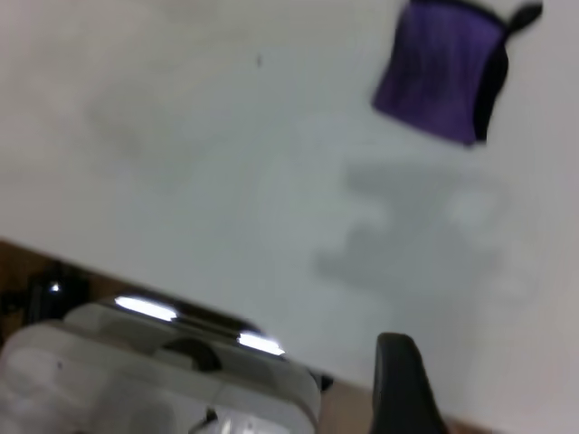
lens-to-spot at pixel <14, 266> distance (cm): 152
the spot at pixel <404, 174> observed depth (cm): 50
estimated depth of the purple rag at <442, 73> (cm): 48
